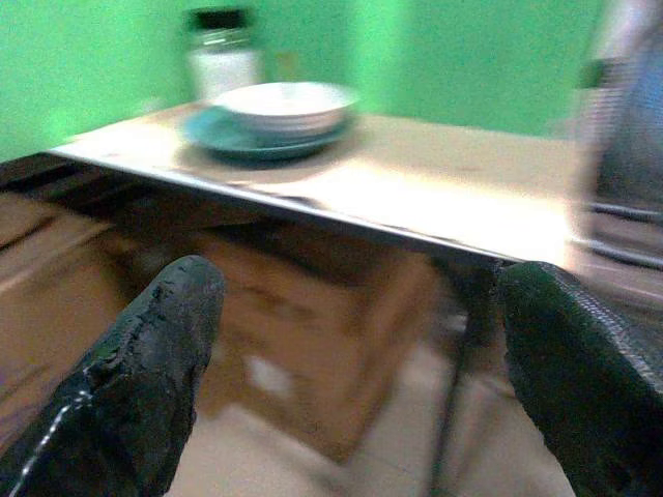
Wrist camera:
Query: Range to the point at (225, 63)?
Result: Looks like 66.0 cm.
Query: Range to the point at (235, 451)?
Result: Looks like 85.4 cm.
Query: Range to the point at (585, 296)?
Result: Looks like 7.6 cm.
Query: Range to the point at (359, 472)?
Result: Looks like 81.0 cm.
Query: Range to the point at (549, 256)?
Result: Looks like 31.5 cm.
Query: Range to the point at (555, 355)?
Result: Looks like 7.6 cm.
